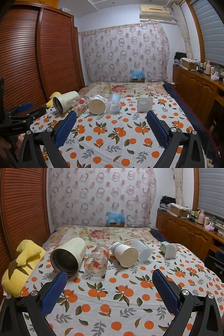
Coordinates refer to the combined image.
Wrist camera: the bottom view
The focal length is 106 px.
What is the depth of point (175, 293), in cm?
6.3
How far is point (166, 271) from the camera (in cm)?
30.6
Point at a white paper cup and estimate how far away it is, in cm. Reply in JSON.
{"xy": [125, 254], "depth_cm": 31.3}
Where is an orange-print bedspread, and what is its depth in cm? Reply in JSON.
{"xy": [109, 304], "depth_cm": 20.8}
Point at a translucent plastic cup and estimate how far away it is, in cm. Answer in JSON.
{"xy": [141, 250], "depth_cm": 34.6}
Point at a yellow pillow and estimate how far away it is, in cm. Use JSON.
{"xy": [22, 266], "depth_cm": 39.2}
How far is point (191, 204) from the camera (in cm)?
152.2
